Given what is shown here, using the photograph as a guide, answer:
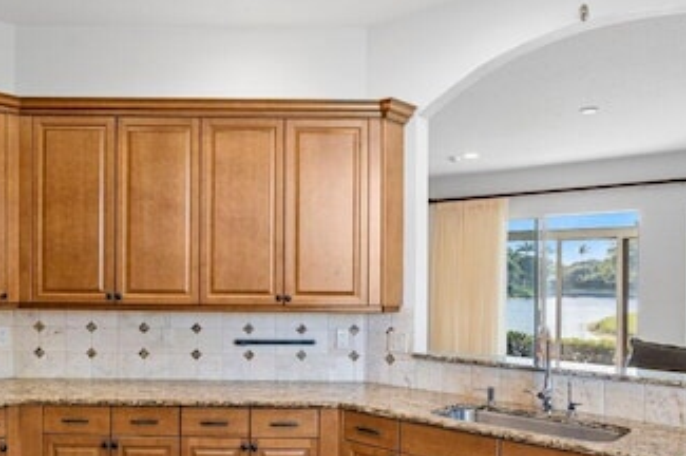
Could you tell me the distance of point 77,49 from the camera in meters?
3.73

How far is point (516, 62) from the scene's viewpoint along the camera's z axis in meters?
4.47

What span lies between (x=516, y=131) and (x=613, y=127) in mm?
757

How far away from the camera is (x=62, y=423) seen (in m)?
3.04

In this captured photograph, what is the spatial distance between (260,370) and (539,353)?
1.42m

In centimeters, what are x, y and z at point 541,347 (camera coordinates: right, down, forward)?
(85, 54, 324)

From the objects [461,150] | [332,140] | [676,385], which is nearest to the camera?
[676,385]

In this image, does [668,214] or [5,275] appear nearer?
[5,275]

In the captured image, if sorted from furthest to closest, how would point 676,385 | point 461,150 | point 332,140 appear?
point 461,150 > point 332,140 > point 676,385

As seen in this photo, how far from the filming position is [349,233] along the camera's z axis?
3613 millimetres

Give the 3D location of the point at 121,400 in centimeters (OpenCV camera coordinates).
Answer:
(-102, 80, 306)

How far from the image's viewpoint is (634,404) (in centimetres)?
308

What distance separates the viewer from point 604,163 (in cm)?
801

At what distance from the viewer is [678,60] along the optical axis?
15.1 feet

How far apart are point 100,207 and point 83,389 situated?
0.92 metres

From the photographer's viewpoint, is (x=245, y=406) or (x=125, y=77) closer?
(x=245, y=406)

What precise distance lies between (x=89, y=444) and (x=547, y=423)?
6.72 feet

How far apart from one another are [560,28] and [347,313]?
1673mm

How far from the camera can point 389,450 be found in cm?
307

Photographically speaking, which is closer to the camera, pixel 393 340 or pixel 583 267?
pixel 393 340

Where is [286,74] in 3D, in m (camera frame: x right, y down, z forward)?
(-0.33, -0.84, 3.93)

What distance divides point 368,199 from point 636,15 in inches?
53.8

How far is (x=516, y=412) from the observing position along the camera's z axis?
3228 millimetres
